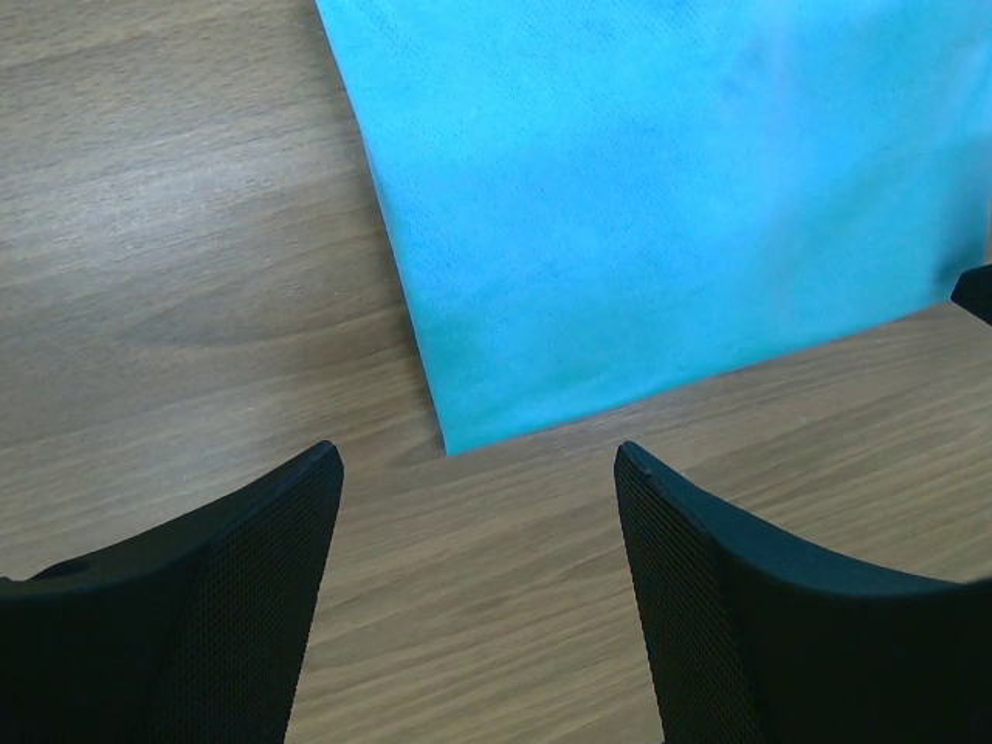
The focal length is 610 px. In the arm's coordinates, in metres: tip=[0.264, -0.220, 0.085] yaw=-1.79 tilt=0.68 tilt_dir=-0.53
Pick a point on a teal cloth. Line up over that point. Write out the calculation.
Teal cloth: at (642, 197)
Spot straight below the gripper: (438, 394)
Error right in the picture ≈ 0.070 m
Error up in the picture ≈ 0.065 m
Picture right, in the arm's axes = (cos(yaw), sin(yaw)) = (cos(-1.79), sin(-1.79)) = (-0.217, -0.976)
Picture up, in the arm's axes = (-sin(yaw), cos(yaw)) = (0.976, -0.217)
Move = error right × picture right + error up × picture up = 0.070 × (-0.217, -0.976) + 0.065 × (0.976, -0.217) = (0.048, -0.082) m
Goal = tip + move = (0.264, -0.220) + (0.048, -0.082) = (0.312, -0.302) m
Length of the move = √(0.048² + (-0.082)²) = 0.095 m
Lined up before moving (within 0.02 m)? 0.095 ≥ 0.02, so no
